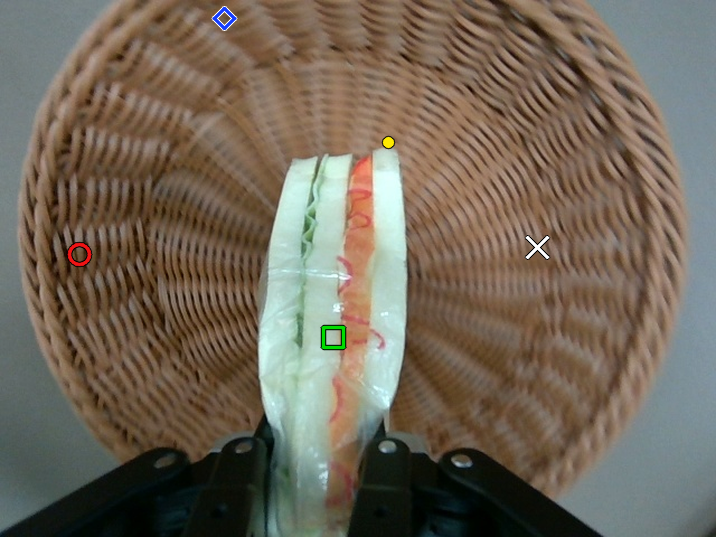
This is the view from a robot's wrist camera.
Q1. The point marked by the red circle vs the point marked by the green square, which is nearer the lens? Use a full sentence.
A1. The nearer to the camera, of the point marked by the red circle and the point marked by the green square, is the point marked by the green square.

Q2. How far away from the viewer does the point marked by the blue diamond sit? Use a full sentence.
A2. Looking through the camera, the point marked by the blue diamond is about 180mm away.

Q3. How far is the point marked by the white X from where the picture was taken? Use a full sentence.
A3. The estimated depth of the point marked by the white X from the camera is 226mm.

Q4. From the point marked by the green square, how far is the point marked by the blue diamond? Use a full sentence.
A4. The real-world distance between the point marked by the green square and the point marked by the blue diamond is approximately 142mm.

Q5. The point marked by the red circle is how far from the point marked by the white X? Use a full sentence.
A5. The distance of the point marked by the white X from the point marked by the red circle is about 228mm.

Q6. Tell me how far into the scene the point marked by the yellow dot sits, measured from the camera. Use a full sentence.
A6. The depth of the point marked by the yellow dot is 216mm.

